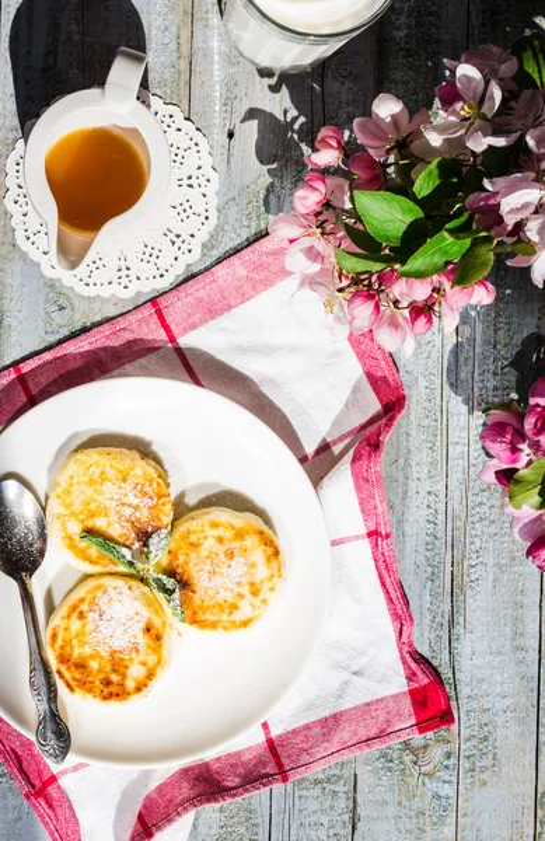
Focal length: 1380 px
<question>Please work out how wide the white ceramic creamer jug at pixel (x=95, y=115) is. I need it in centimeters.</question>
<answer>6.9 centimeters</answer>
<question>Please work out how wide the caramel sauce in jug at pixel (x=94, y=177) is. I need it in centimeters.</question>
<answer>5.0 centimeters</answer>
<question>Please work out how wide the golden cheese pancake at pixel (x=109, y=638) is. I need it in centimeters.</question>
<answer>6.2 centimeters</answer>
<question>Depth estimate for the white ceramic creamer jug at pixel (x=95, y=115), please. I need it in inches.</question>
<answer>26.4 inches</answer>
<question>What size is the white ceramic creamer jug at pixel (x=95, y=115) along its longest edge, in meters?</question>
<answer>0.110 meters</answer>
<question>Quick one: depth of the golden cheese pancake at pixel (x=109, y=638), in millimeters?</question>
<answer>699 millimeters</answer>
